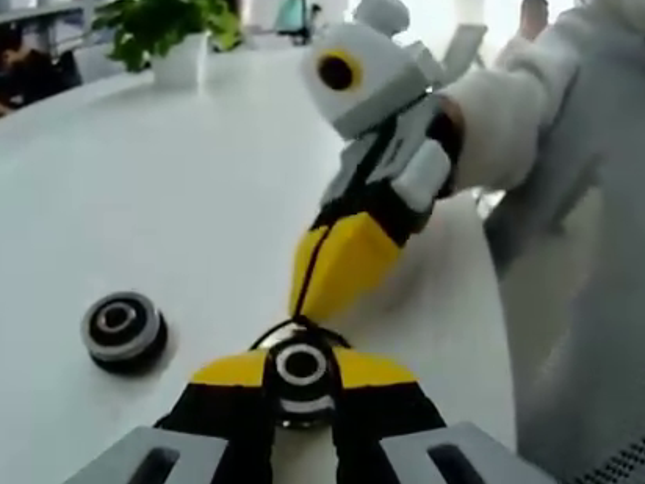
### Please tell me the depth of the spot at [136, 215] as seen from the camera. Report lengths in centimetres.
23.5 centimetres

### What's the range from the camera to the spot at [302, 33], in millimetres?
1730 millimetres

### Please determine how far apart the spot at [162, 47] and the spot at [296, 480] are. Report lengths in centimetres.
76.5 centimetres

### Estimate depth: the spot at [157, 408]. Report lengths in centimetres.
11.9 centimetres

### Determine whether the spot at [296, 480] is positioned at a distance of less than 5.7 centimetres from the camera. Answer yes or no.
no

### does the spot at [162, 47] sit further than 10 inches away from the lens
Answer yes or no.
yes

